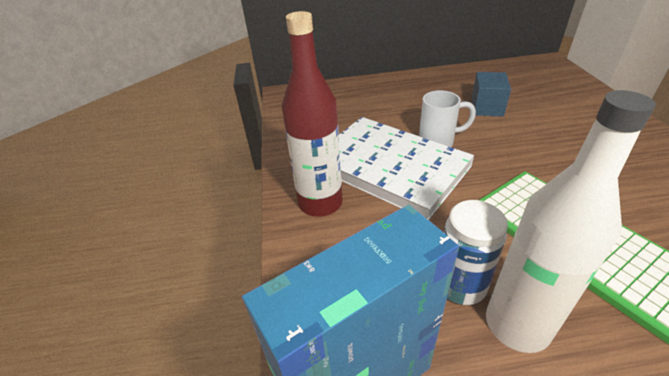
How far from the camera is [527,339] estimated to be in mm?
421

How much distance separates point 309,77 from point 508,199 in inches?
14.39

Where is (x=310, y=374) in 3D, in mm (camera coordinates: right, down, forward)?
(-16, 130, 266)

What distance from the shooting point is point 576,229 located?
1.030 feet

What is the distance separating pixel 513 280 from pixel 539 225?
83mm

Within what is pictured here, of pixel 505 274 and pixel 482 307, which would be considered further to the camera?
pixel 482 307

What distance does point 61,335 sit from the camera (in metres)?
1.466

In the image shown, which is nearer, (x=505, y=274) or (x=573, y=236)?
(x=573, y=236)

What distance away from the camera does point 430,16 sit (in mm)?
938

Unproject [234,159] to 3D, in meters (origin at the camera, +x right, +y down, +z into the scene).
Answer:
(-0.588, -0.169, 2.256)

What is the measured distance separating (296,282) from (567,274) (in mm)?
244

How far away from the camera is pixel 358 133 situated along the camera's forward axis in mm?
750

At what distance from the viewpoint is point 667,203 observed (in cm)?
59.8

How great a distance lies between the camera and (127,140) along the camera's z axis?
2.481m

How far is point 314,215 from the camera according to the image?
622mm

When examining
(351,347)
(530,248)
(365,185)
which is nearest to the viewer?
(351,347)

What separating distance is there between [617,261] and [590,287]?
56 mm
